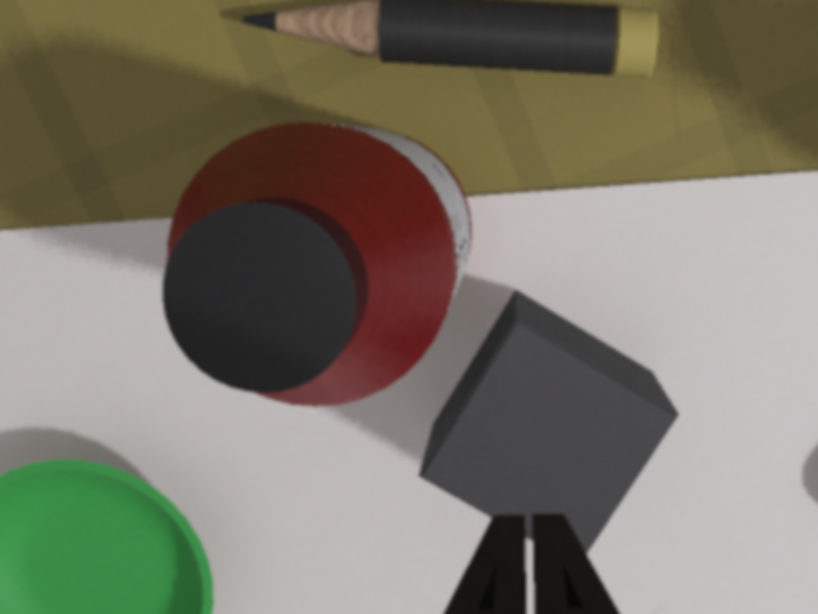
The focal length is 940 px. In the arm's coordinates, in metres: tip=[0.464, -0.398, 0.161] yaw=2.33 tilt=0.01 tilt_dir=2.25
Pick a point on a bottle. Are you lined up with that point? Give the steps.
Bottle: at (313, 266)
Going straight down, the gripper lands at: (521, 361)
Gap right in the image ≈ -0.032 m
Gap up in the image ≈ 0.035 m
Image right, in the arm's axes = (cos(yaw), sin(yaw)) = (cos(2.33), sin(2.33)) = (-0.688, 0.725)
Image up, in the arm's axes = (-sin(yaw), cos(yaw)) = (-0.725, -0.688)
Move = gap right · image right + gap up · image up = -0.032 · (-0.688, 0.725) + 0.035 · (-0.725, -0.688) = (-0.003, -0.047) m
Goal = tip + move = (0.464, -0.398) + (-0.003, -0.047) = (0.461, -0.445) m
Length of the move = √((-0.003)² + (-0.047)²) = 0.047 m
Lined up (within 0.02 m)? 0.047 ≥ 0.02, so no
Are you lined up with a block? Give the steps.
Block: at (547, 424)
Going straight down, the gripper lands at: (521, 361)
Gap right in the image ≈ 0.006 m
Gap up in the image ≈ -0.015 m
Image right, in the arm's axes = (cos(yaw), sin(yaw)) = (cos(2.33), sin(2.33)) = (-0.688, 0.725)
Image up, in the arm's axes = (-sin(yaw), cos(yaw)) = (-0.725, -0.688)
Move = gap right · image right + gap up · image up = 0.006 · (-0.688, 0.725) + (-0.015) · (-0.725, -0.688) = (0.007, 0.015) m
Goal = tip + move = (0.464, -0.398) + (0.007, 0.015) = (0.471, -0.383) m
Length of the move = √(0.007² + 0.015²) = 0.017 m
Lined up (within 0.02 m)? 0.017 < 0.02, so yes
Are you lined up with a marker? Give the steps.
Marker: at (480, 32)
Going straight down, the gripper lands at: (521, 361)
Gap right in the image ≈ -0.008 m
Gap up in the image ≈ 0.080 m
Image right, in the arm's axes = (cos(yaw), sin(yaw)) = (cos(2.33), sin(2.33)) = (-0.688, 0.725)
Image up, in the arm's axes = (-sin(yaw), cos(yaw)) = (-0.725, -0.688)
Move = gap right · image right + gap up · image up = -0.008 · (-0.688, 0.725) + 0.080 · (-0.725, -0.688) = (-0.052, -0.061) m
Goal = tip + move = (0.464, -0.398) + (-0.052, -0.061) = (0.412, -0.459) m
Length of the move = √((-0.052)² + (-0.061)²) = 0.080 m
Lined up (within 0.02 m)? 0.080 ≥ 0.02, so no
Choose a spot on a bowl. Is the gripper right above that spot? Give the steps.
Bowl: at (75, 585)
Going straight down, the gripper lands at: (521, 361)
Gap right in the image ≈ -0.134 m
Gap up in the image ≈ -0.074 m
Image right, in the arm's axes = (cos(yaw), sin(yaw)) = (cos(2.33), sin(2.33)) = (-0.688, 0.725)
Image up, in the arm's axes = (-sin(yaw), cos(yaw)) = (-0.725, -0.688)
Move = gap right · image right + gap up · image up = -0.134 · (-0.688, 0.725) + (-0.074) · (-0.725, -0.688) = (0.146, -0.046) m
Goal = tip + move = (0.464, -0.398) + (0.146, -0.046) = (0.610, -0.444) m
Length of the move = √(0.146² + (-0.046)²) = 0.153 m
Lined up (within 0.02 m)? 0.153 ≥ 0.02, so no
